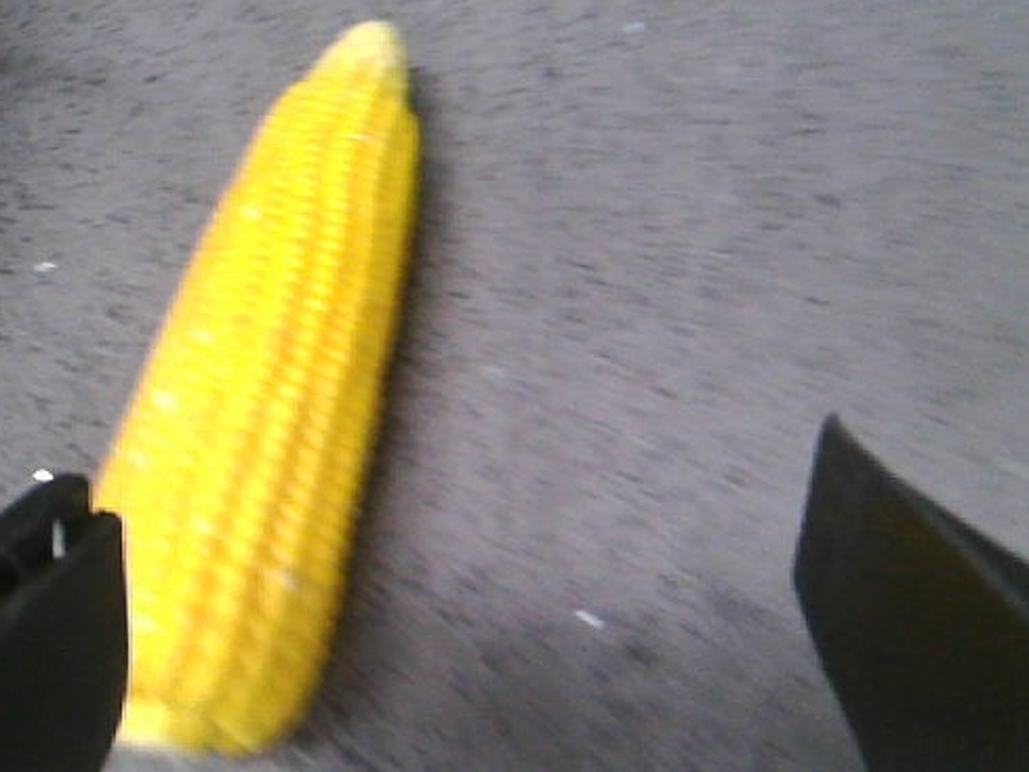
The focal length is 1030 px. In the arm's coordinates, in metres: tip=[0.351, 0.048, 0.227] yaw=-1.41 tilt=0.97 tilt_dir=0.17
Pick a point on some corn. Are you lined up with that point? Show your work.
Corn: at (234, 470)
Going straight down, the gripper lands at: (471, 748)
Offset right in the image ≈ -0.044 m
Offset up in the image ≈ 0.040 m
Image right, in the arm's axes = (cos(yaw), sin(yaw)) = (cos(-1.41), sin(-1.41)) = (0.160, -0.987)
Image up, in the arm's axes = (-sin(yaw), cos(yaw)) = (0.987, 0.160)
Move = offset right * image right + offset up * image up = -0.044 * (0.160, -0.987) + 0.040 * (0.987, 0.160) = (0.032, 0.050) m
Goal = tip + move = (0.351, 0.048) + (0.032, 0.050) = (0.383, 0.098) m
Length of the move = sqrt(0.032^2 + 0.050^2) = 0.059 m
Lined up (within 0.02 m)? 0.059 >= 0.02, so no
